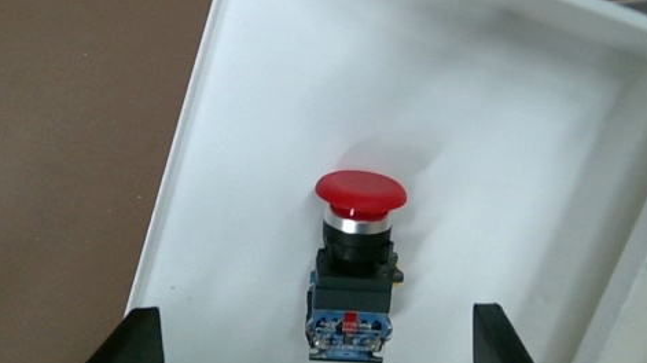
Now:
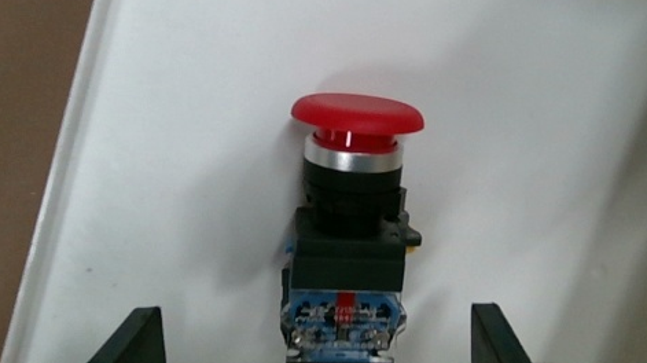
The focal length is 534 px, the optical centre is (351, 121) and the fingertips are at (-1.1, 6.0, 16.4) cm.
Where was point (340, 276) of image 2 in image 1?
[347, 302]
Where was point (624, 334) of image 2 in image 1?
[560, 345]
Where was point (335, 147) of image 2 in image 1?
[344, 216]
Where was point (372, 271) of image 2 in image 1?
[368, 299]
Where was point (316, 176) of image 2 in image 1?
[331, 233]
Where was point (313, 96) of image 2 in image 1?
[332, 177]
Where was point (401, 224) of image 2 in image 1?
[390, 266]
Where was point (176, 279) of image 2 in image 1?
[232, 296]
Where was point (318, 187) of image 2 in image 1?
[331, 241]
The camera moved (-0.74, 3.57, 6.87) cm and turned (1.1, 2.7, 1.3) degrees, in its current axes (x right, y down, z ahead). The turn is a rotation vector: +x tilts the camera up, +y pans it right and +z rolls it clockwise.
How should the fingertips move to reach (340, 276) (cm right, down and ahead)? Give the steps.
Same point in image 1: (347, 302)
Lens distortion: small
Corrected for the turn = (347, 302) rotated by (-1.1, -2.7, -1.3) degrees = (326, 314)
Disparity in y = 314 - 276 = 38 px
Pixels from centre = 314 - 121 = 193 px
Depth = (focal length * move down - pixels from centre * move ahead) / disparity = (534 * 3.57 - 193 * 6.87) / 38 = (1906.38 - 1325.91) / 38 = 580.47 / 38 = 15.3 cm
Right of the camera = (x - centre x) * depth / focal length = (340 - 351) * 15.3 / 534 = -0.3 cm
Down from the camera = (y - centre y) * depth / focal length = (276 - 121) * 15.3 / 534 = 4.4 cm
Offset = (right, down, depth) - fingertips = (-0.3, 4.4, 15.3) - (-1.1, 6.0, 16.4) = (0.8, -1.6, -1.1) cm
Would the fingertips close on that exact spot? maybe
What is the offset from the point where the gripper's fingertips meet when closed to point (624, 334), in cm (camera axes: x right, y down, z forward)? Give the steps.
Same point in image 1: (560, 345)
Lens distortion: small
Corrected for the turn = (560, 345) rotated by (-1.1, -2.7, -1.3) degrees = (538, 349)
Disparity in x = 538 - 624 = -86 px
Pixels from centre = 538 - 351 = 187 px
Depth = (focal length * move right - pixels from centre * move ahead) / disparity = (534 * (-0.74) - 187 * 6.87) / (-86) = (-395.16 - 1284.69) / (-86) = -1679.85 / (-86) = 19.5 cm
Right of the camera ≈ 10.1 cm
Down from the camera ≈ 7.9 cm
Offset = (right, down, depth) - fingertips = (10.1, 7.9, 19.5) - (-1.1, 6.0, 16.4) = (11.2, 1.9, 3.1) cm
Would the fingertips close on that exact spot? no
